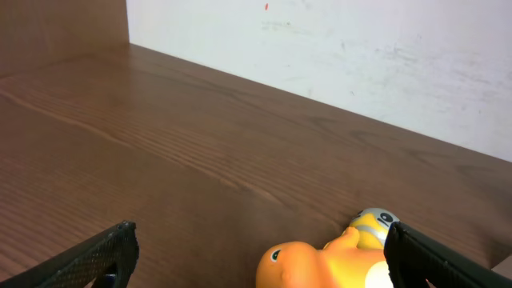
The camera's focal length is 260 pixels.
wrist cam says up or down from the tool axis for the orange toy?
Answer:
Down.
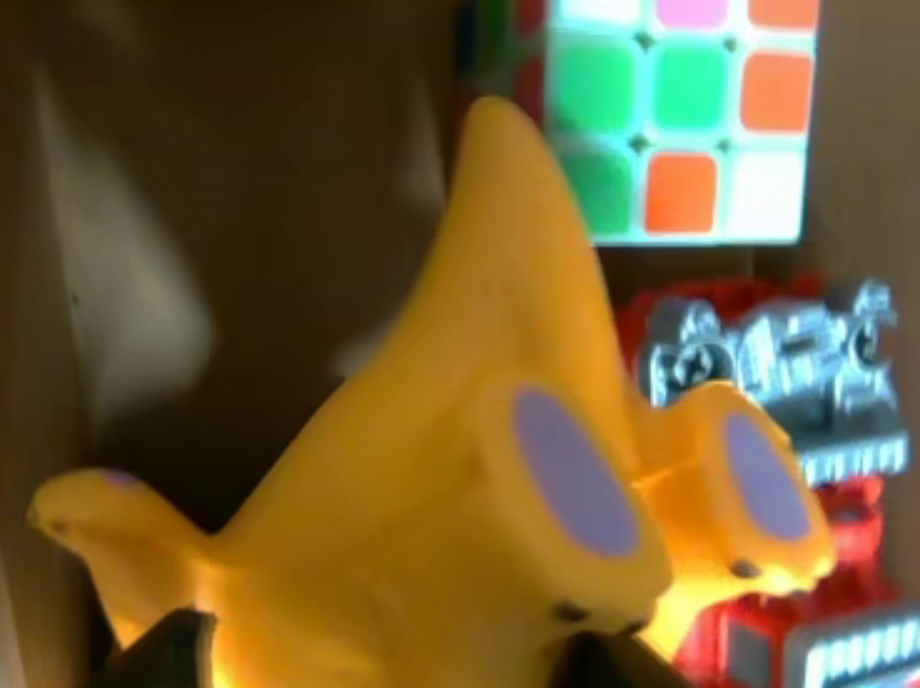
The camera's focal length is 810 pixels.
wrist cam says up or down from the tool axis for the orange toy at (472, 512)?
Answer:
Up.
